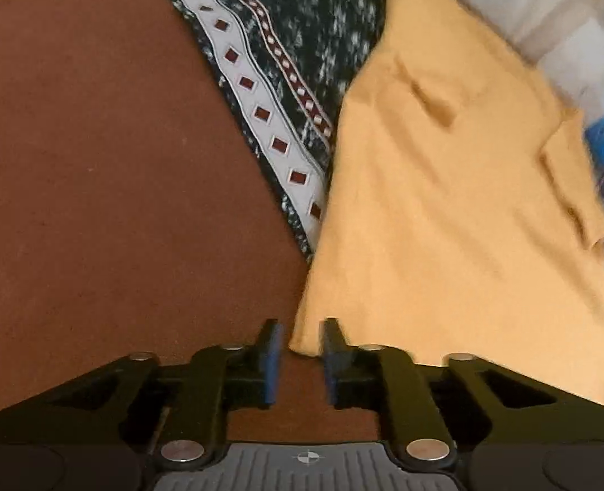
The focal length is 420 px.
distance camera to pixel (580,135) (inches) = 15.9
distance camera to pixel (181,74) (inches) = 7.9
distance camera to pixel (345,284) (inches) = 8.1
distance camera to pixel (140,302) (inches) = 6.4
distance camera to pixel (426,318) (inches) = 8.9
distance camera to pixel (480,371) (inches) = 3.4
